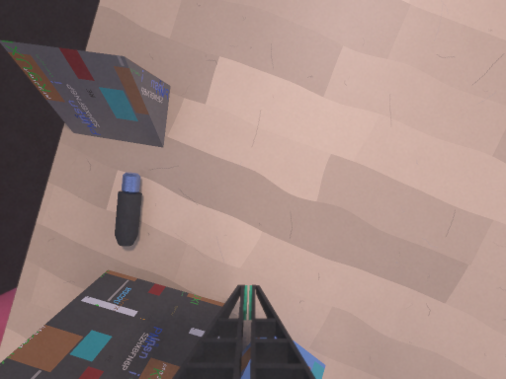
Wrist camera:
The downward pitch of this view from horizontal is 81°.
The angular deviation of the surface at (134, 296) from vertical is 11°.
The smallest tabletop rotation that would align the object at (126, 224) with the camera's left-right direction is 82°.
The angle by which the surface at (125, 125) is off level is 52°.
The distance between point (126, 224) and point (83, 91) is 88 mm.
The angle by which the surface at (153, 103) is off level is 90°.
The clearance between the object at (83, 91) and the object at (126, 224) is 21 mm.
